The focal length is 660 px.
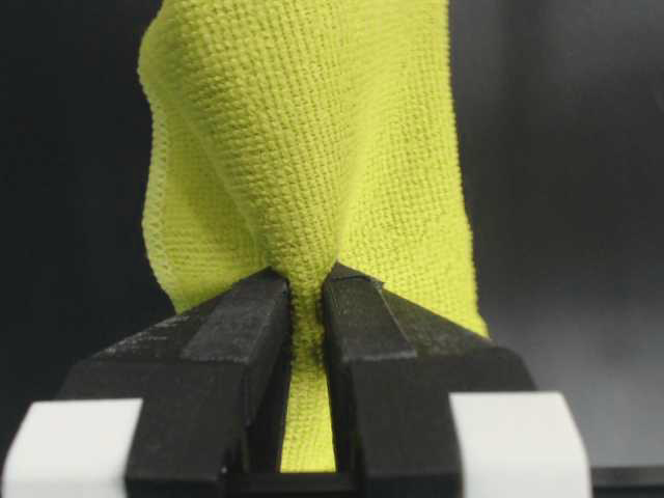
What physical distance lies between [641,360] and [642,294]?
0.034m

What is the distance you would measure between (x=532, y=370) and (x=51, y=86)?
0.945 ft

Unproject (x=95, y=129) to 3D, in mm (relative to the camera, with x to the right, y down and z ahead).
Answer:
(-116, -60, 341)

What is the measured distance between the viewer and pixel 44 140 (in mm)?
344

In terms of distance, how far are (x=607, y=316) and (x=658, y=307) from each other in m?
0.026

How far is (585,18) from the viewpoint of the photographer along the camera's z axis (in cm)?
31.6

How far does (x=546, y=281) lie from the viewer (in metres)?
0.333

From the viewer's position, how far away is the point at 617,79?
12.55 inches

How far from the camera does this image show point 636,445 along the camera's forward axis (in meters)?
0.338

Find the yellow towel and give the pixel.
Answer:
[312, 156]

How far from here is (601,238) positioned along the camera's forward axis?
1.080 feet

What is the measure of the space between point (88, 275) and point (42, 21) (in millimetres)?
133

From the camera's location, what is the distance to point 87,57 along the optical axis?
33.6 centimetres

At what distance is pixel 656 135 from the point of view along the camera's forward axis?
1.053 feet

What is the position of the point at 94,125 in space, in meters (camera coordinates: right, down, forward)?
(-0.116, -0.062, 0.341)
